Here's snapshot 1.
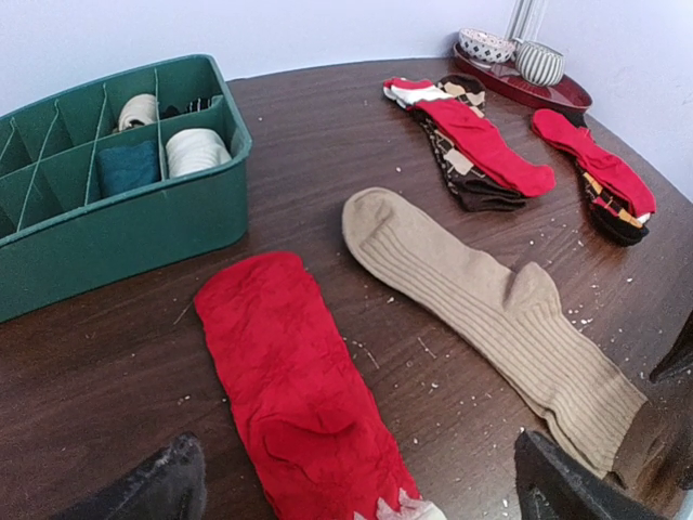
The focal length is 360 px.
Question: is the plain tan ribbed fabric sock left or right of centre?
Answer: right

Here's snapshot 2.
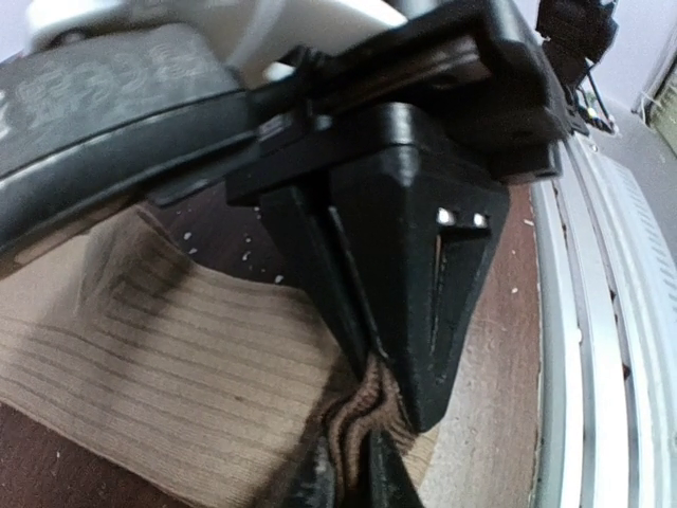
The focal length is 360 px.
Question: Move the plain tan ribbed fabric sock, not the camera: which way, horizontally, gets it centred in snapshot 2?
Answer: right

